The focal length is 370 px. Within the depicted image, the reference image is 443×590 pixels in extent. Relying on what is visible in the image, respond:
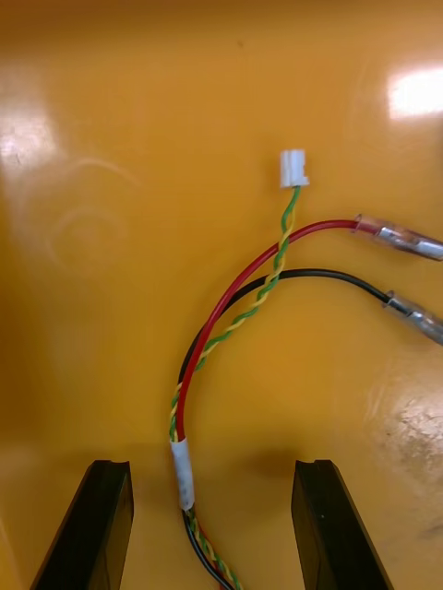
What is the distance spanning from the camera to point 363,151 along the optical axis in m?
0.09

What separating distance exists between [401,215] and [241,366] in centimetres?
5.7

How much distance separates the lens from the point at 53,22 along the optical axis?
8.1 cm

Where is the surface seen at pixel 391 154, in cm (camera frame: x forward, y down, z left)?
(8.7, -3.4, -4.3)

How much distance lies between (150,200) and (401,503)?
118 mm

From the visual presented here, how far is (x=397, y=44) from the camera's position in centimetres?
8.1

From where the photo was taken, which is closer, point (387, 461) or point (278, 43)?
point (278, 43)

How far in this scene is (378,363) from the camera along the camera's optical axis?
0.10 m

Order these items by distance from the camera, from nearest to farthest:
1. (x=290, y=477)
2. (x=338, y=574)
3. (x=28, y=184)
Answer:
(x=338, y=574)
(x=28, y=184)
(x=290, y=477)

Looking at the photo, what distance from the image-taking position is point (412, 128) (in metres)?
0.09

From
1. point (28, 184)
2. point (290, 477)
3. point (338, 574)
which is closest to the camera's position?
point (338, 574)

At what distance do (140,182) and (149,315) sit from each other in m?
0.03

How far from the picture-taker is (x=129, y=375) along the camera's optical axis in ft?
0.34

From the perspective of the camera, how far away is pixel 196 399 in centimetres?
10.4

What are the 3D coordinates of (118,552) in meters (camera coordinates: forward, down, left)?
(0.087, 0.062, 0.023)

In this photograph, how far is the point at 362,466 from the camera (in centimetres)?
11.0

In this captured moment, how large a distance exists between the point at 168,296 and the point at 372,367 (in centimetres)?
6.0

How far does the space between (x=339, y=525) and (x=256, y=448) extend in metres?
0.03

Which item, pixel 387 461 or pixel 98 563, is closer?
pixel 98 563

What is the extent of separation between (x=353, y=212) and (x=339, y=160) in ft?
0.04

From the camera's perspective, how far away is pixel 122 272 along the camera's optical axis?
0.10m

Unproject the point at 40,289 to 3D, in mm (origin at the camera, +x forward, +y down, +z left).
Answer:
(96, -2, 46)

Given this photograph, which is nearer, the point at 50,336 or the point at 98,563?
the point at 98,563
